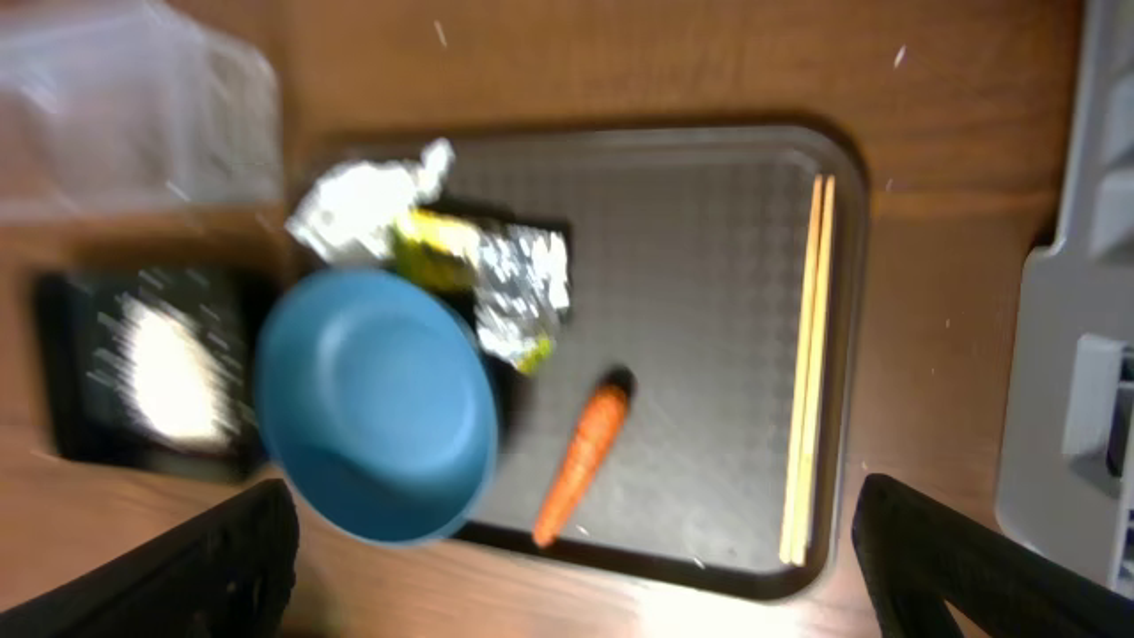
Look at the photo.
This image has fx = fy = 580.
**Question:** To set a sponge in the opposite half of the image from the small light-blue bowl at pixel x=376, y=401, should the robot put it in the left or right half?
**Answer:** right

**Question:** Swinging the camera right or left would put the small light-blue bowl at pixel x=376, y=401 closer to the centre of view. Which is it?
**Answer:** left

